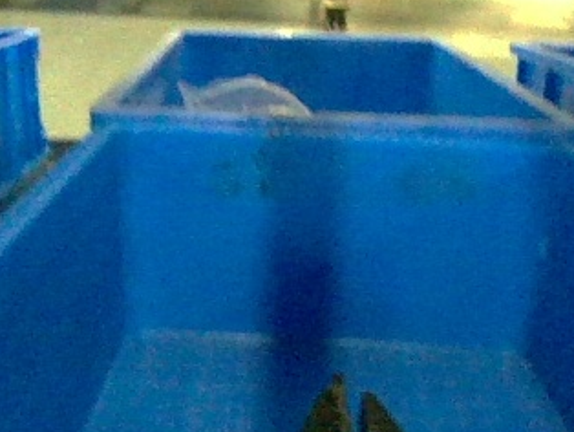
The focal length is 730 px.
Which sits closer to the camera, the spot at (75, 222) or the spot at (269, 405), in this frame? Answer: The spot at (75, 222).
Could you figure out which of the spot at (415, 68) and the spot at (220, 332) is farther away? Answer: The spot at (415, 68).
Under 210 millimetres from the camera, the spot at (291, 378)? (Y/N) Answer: N.
